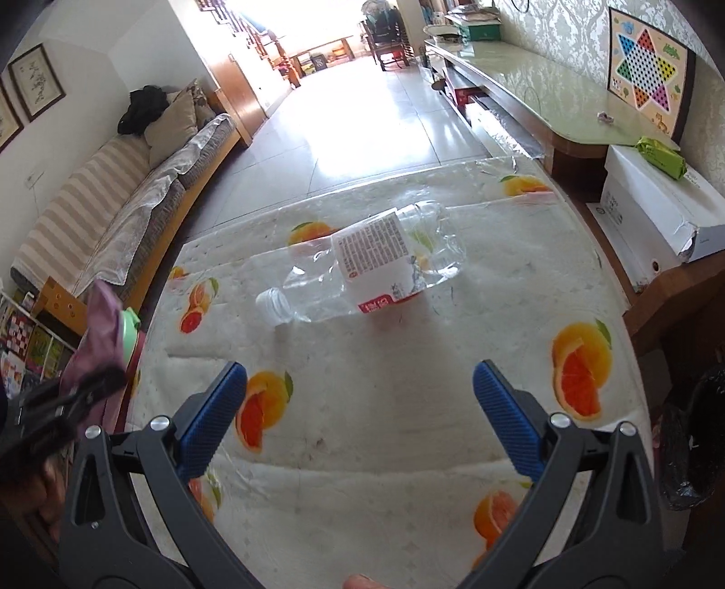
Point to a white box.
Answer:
(657, 212)

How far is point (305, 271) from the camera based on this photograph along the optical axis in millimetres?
235

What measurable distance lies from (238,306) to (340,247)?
14.8cm

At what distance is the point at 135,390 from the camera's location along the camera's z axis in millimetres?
256

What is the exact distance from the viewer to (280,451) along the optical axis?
17.5cm

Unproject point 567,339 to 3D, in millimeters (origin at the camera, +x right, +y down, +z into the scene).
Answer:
(145, 39, 153)

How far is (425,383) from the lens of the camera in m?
0.176

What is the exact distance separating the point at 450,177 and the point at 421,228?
0.432ft

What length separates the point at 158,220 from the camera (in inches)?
41.86

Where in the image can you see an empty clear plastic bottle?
(372, 267)

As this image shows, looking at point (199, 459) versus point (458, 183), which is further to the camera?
point (458, 183)

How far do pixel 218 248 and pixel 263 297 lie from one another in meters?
0.184

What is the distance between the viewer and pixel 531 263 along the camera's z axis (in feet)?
0.641

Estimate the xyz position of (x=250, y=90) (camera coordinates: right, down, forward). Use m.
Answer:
(-1.061, -1.864, 2.050)

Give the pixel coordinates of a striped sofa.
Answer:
(113, 212)

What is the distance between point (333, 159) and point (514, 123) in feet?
3.070

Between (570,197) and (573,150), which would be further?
(570,197)

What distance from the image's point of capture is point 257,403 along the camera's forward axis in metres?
0.204

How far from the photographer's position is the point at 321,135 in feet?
5.174

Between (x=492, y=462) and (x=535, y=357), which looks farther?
(x=535, y=357)
